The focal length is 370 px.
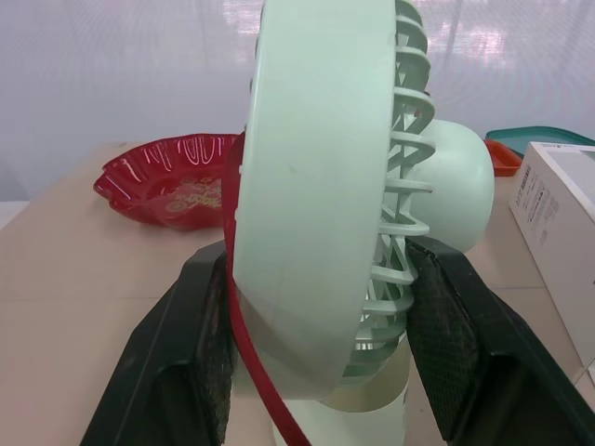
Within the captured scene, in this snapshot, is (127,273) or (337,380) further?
(127,273)

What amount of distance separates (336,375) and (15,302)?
1.111ft

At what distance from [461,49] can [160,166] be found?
597mm

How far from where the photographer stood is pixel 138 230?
1.312 ft

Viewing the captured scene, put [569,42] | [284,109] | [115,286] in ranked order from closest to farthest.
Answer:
[284,109], [115,286], [569,42]

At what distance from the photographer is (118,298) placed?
1.026ft

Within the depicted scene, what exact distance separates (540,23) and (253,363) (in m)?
0.867

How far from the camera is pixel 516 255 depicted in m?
0.371

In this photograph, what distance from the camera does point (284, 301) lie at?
0.217 ft

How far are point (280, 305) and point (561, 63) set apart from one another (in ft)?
2.948

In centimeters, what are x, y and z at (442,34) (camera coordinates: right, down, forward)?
(27.3, -35.2, 68.1)

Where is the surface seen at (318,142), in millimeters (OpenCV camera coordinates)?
(4, -14, 64)

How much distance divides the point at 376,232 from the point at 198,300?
0.107 ft

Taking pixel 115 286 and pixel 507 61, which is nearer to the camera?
pixel 115 286

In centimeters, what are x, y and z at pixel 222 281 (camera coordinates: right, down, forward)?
(-1.5, 1.2, 7.3)

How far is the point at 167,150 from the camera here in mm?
516

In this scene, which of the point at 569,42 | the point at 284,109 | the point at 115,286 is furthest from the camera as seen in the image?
the point at 569,42

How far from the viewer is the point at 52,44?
0.658 meters

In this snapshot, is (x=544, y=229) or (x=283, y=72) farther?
(x=544, y=229)

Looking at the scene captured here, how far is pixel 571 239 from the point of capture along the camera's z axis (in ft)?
0.962

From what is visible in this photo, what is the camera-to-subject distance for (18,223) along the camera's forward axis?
0.404 metres

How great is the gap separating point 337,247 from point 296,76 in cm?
3.1

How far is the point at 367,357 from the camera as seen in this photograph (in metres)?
0.080
